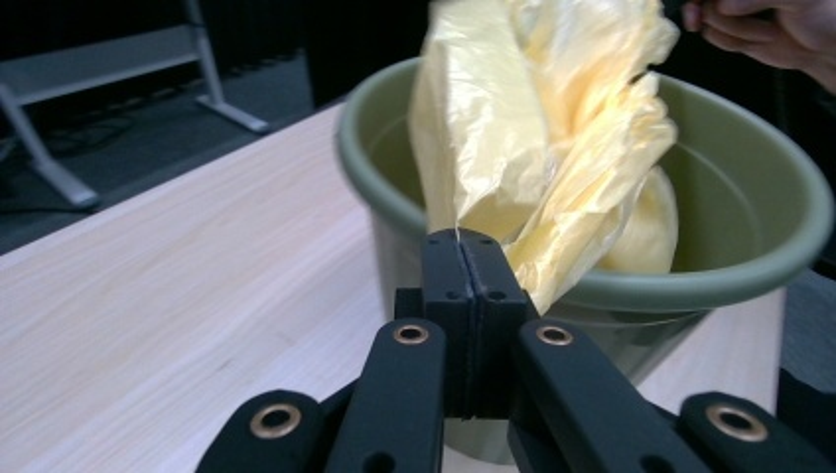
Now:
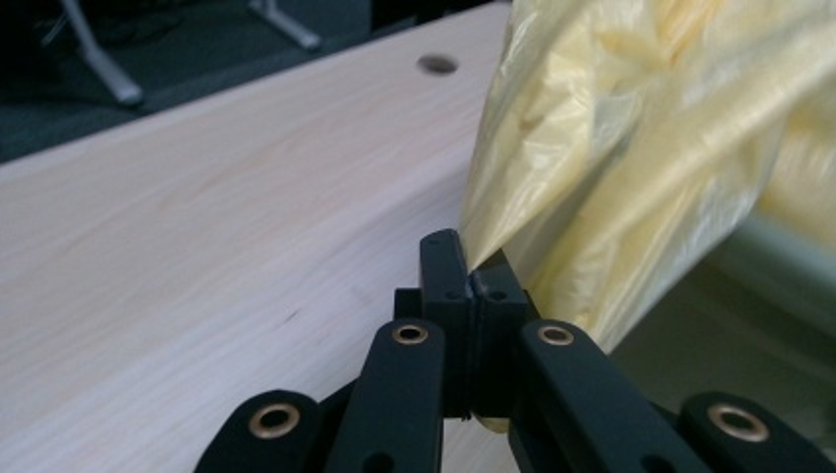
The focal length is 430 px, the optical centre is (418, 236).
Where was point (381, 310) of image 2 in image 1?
[303, 348]
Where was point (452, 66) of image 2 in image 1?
hidden
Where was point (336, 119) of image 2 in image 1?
[261, 194]
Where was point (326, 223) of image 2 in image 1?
[253, 283]
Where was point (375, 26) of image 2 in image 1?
[317, 104]
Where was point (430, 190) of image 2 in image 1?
[345, 242]
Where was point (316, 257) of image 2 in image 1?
[245, 313]
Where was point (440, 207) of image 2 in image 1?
[354, 256]
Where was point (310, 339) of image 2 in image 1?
[240, 382]
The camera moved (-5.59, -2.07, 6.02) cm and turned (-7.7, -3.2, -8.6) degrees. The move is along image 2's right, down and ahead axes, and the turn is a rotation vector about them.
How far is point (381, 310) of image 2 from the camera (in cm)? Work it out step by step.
Match in image 1: (303, 348)
Lens distortion: small
Corrected for the turn = (303, 348) rotated by (7.7, 3.2, 8.6) degrees = (320, 271)
Disparity in x = 320 - 381 = -61 px
Pixels from centre = 320 - 418 = -98 px
Depth = (focal length * move right - pixels from centre * move ahead) / disparity = (430 * (-5.59) - (-98) * 6.02) / (-61) = (-2403.7 - (-589.96)) / (-61) = -1813.74 / (-61) = 29.7 cm
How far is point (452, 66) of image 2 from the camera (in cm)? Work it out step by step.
Match in image 1: hidden, so can't triangulate
Estimated depth: about 51.9 cm
